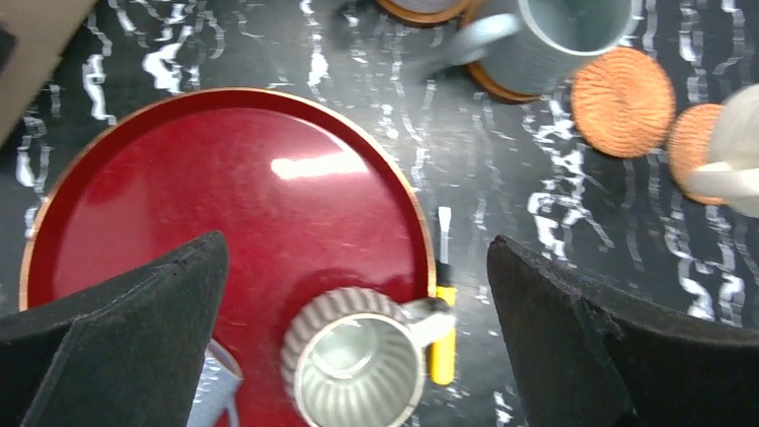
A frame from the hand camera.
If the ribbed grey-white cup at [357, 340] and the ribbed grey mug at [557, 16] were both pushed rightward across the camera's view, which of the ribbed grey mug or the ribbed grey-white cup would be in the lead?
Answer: the ribbed grey mug
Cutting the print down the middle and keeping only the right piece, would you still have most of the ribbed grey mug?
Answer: yes
